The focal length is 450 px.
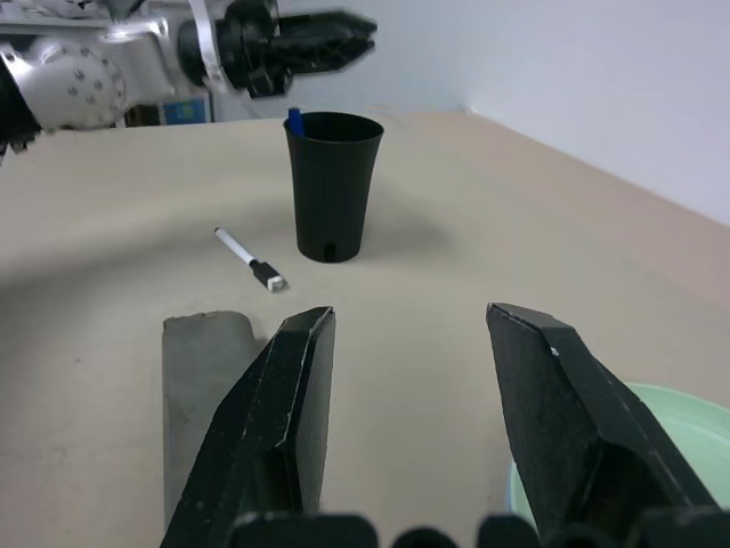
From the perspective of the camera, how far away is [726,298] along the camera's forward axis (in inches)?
16.66

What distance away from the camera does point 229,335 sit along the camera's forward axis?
0.28 meters

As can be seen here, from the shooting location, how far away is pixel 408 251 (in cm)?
43.3

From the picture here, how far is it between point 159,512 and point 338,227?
240 millimetres

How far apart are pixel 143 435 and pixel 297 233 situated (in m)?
0.21

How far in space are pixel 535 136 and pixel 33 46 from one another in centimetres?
72.0

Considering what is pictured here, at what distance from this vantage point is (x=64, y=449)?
0.23 meters

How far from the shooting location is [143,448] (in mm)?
239

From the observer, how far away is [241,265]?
38.9cm

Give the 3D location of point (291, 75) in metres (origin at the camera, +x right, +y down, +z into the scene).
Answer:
(-0.049, -0.144, 0.330)

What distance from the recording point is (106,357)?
0.29 metres

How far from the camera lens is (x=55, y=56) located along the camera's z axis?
0.936 ft

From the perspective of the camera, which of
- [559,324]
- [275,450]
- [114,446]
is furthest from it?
[114,446]

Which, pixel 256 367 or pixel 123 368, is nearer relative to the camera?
pixel 256 367

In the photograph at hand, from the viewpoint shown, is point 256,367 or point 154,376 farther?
point 154,376

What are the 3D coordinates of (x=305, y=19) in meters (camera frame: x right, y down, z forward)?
(-0.038, -0.180, 0.319)

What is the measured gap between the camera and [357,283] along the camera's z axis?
0.38 metres

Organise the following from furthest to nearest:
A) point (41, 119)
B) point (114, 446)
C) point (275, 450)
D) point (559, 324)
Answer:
1. point (41, 119)
2. point (114, 446)
3. point (559, 324)
4. point (275, 450)

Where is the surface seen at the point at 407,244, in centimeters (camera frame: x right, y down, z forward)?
(4.8, -2.7, 44.3)

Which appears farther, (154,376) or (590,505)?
(154,376)

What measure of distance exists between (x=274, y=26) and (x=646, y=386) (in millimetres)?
340

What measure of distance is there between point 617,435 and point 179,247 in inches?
15.69

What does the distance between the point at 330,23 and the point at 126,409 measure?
0.28 meters
